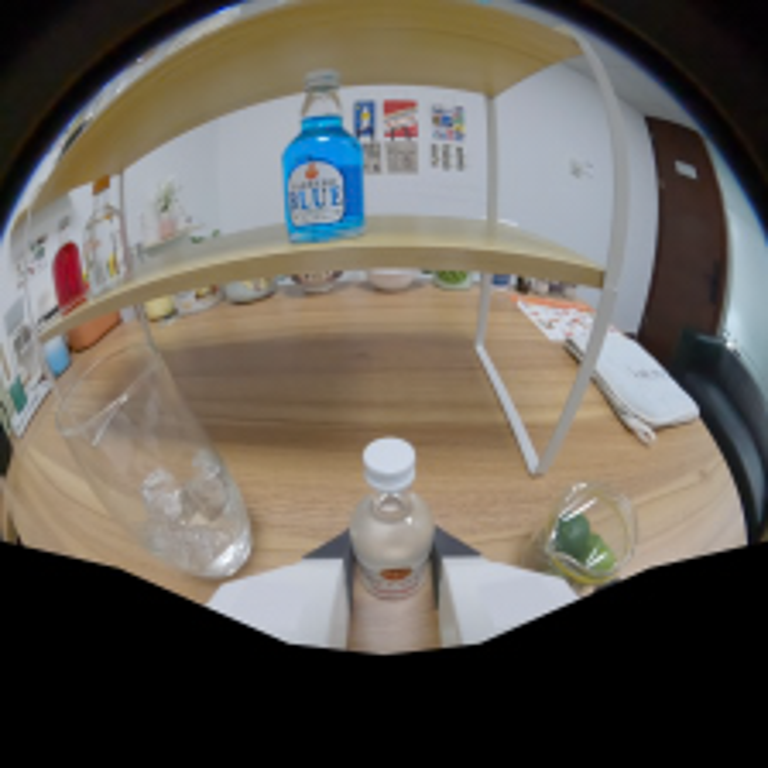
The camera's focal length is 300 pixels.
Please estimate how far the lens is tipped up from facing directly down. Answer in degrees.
54°.
